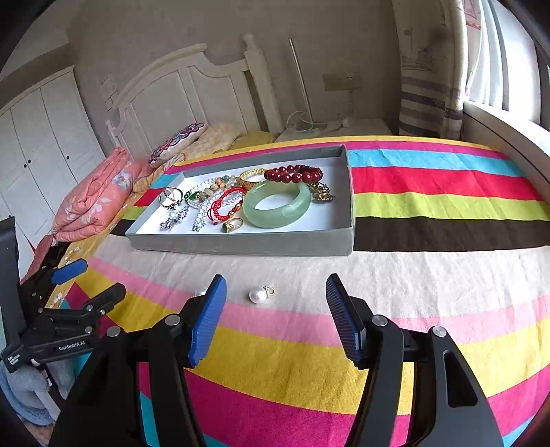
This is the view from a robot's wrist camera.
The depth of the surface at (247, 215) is 23.2 cm.
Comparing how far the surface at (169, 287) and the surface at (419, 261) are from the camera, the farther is the surface at (169, 287).
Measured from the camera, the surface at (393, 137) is 33.3 cm away.
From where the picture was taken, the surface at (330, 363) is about 11.2 cm away.
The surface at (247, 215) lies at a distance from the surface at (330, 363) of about 17.0 cm.
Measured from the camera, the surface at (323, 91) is 87.7 cm away.
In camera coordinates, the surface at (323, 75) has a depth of 82.1 cm.
